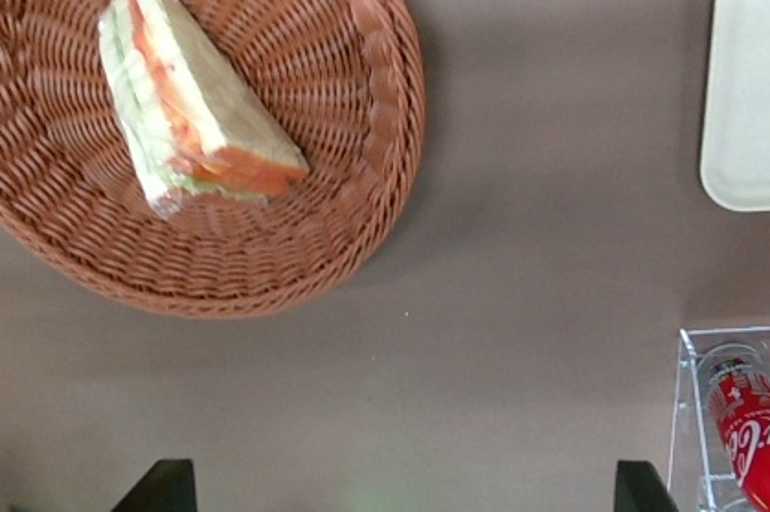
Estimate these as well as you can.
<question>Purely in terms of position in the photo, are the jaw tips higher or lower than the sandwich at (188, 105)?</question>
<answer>Lower</answer>
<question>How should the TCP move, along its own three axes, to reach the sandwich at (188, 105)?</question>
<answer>Left: 12.4 cm, then up: 8.8 cm, then forward: 20.9 cm</answer>
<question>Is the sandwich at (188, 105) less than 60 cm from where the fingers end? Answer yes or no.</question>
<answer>Yes</answer>
